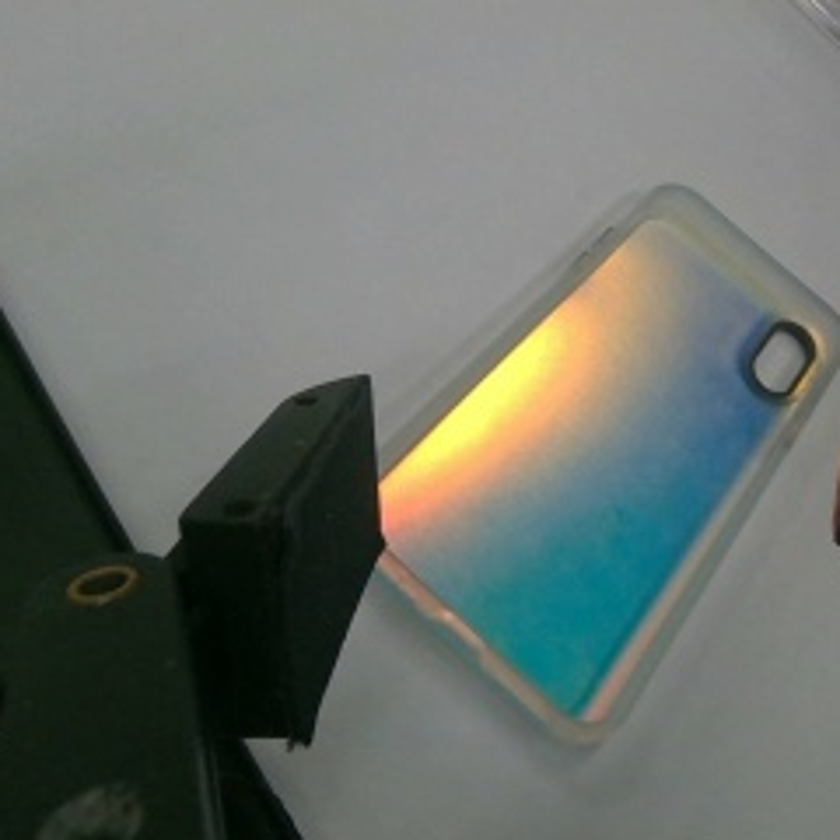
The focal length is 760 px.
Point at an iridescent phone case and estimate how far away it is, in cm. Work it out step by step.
Pixel: (579, 467)
Edge pixels: (491, 343), (724, 549)
Size in pixels = sqrt((724 - 491)^2 + (549 - 343)^2) = 311 px
True size: about 7.8 cm
Depth = focal length * true size / size in pixels = 760 * 7.8 / 311 = 19.1 cm
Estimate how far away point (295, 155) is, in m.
0.192
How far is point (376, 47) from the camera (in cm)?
21.8
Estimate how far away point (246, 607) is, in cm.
7.2
